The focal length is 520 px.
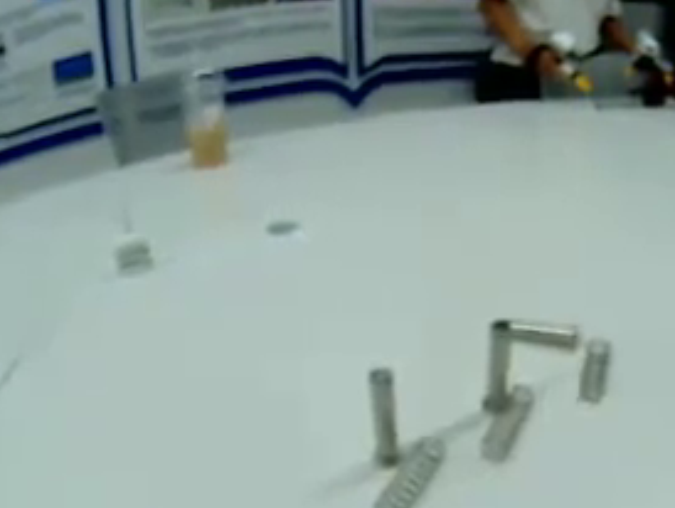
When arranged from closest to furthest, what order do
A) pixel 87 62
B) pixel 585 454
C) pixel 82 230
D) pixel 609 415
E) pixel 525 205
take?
pixel 585 454 → pixel 609 415 → pixel 525 205 → pixel 82 230 → pixel 87 62

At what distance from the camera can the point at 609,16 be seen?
4.824ft

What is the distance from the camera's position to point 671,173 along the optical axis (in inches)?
27.69

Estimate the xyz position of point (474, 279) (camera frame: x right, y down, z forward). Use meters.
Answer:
(0.118, 0.022, 0.443)

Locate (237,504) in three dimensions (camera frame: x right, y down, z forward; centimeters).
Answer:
(-5.7, 12.9, 25.0)

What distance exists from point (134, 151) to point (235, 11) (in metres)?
0.86

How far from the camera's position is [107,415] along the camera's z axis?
1.069 ft

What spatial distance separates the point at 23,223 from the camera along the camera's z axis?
777 millimetres

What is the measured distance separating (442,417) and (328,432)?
0.222ft

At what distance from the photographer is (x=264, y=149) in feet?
3.29

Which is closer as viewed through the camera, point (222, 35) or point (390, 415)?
point (390, 415)

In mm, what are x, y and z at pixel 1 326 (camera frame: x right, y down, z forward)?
(-354, 66, 459)

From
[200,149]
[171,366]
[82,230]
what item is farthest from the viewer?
[200,149]

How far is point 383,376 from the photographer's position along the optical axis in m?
0.24

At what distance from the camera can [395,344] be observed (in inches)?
14.59

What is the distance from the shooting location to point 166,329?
42.4cm

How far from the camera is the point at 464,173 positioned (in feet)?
2.43

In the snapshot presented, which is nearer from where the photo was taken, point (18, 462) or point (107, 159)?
point (18, 462)

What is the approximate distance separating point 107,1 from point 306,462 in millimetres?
2142

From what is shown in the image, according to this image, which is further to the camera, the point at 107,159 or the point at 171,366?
the point at 107,159

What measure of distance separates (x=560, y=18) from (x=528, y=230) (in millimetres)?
1221

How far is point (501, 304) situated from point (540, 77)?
49.58 inches

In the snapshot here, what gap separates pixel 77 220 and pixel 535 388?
0.70 m
